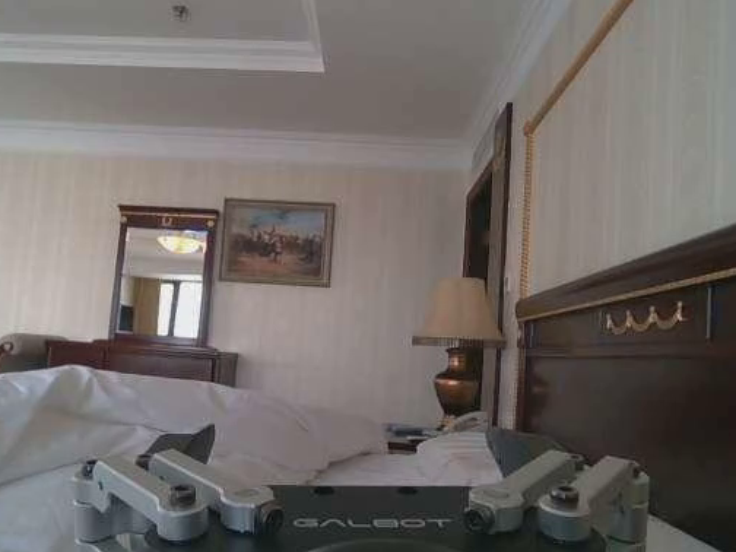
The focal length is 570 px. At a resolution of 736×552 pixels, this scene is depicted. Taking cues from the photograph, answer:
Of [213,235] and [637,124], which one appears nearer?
[637,124]

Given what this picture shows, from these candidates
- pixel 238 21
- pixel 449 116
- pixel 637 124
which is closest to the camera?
pixel 637 124

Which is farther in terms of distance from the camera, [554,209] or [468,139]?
[468,139]

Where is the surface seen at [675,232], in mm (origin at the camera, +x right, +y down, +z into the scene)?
(661, -91, 1286)

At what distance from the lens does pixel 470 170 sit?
162.27 inches

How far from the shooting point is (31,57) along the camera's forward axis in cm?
319.0

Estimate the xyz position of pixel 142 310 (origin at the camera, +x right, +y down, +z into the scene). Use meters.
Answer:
(-1.607, 0.245, 3.959)

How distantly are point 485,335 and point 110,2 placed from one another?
245.0cm

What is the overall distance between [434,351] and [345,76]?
73.67 inches

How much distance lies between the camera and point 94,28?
3.070 meters

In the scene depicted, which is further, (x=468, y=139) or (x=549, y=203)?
(x=468, y=139)

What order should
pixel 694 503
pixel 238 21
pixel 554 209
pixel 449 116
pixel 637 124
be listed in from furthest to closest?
1. pixel 449 116
2. pixel 238 21
3. pixel 554 209
4. pixel 637 124
5. pixel 694 503

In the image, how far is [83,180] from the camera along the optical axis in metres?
4.116

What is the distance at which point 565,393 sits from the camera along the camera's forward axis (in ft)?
5.734

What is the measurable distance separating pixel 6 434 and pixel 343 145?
11.896 ft

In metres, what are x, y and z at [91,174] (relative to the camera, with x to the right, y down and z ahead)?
(-2.048, -0.753, 4.123)

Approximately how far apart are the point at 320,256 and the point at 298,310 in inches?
16.18

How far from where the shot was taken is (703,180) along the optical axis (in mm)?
1199

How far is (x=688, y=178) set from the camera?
49.45 inches

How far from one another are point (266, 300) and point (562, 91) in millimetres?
2469

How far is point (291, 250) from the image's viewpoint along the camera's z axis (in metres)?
4.047

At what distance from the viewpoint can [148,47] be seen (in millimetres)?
3190

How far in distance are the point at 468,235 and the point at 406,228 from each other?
0.427 meters
